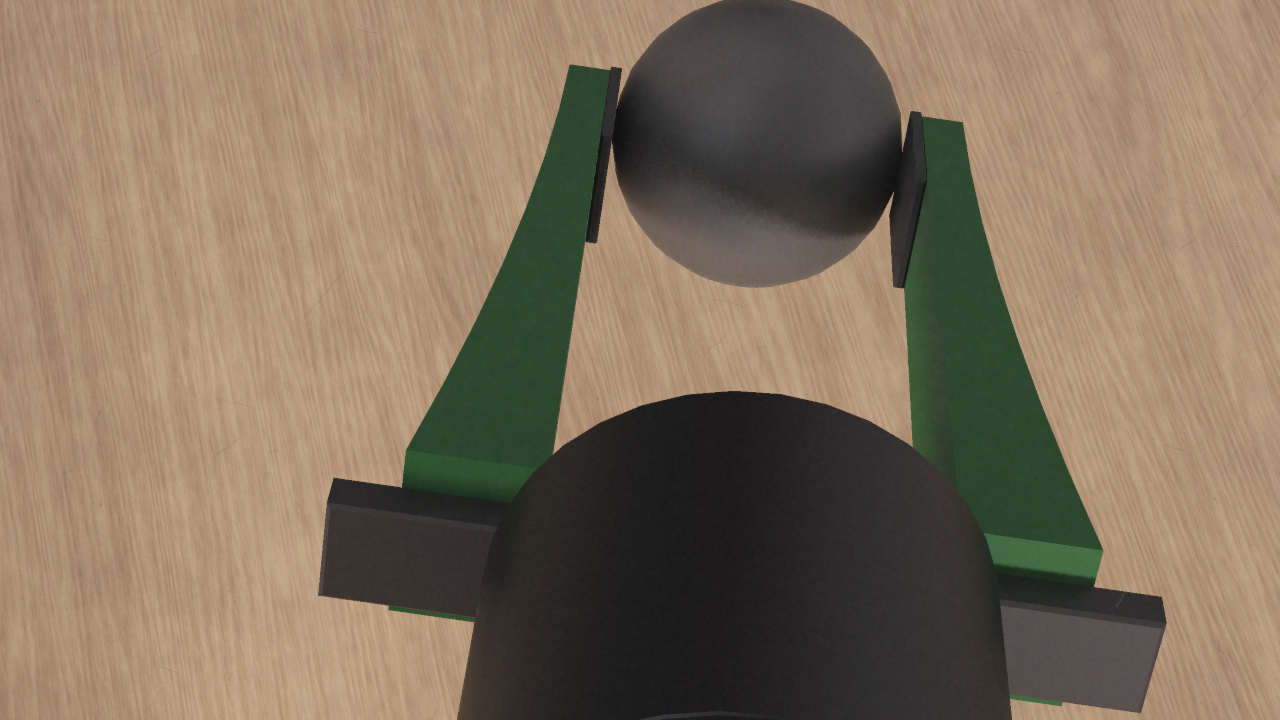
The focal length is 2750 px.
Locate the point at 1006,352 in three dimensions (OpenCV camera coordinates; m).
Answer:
(0.046, -0.001, 0.342)

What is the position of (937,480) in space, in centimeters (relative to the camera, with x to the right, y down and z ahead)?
(3.1, 1.3, 29.0)

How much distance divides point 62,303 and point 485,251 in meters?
0.25

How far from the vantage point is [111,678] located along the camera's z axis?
4.911 ft

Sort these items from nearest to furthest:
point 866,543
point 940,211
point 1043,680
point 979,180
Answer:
point 866,543 < point 1043,680 < point 940,211 < point 979,180

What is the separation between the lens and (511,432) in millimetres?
309

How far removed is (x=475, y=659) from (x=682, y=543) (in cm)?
2.7

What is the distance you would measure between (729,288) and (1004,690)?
1.34 m

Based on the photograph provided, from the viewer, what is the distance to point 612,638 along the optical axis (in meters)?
0.26

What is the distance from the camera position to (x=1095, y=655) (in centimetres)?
30.4

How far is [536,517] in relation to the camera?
0.936ft

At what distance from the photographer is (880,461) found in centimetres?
28.4

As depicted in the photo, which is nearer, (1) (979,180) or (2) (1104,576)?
(2) (1104,576)

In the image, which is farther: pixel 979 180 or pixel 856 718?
pixel 979 180

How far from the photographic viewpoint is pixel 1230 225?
163.3 cm

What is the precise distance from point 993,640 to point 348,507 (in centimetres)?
7.2

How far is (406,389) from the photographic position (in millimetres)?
1586
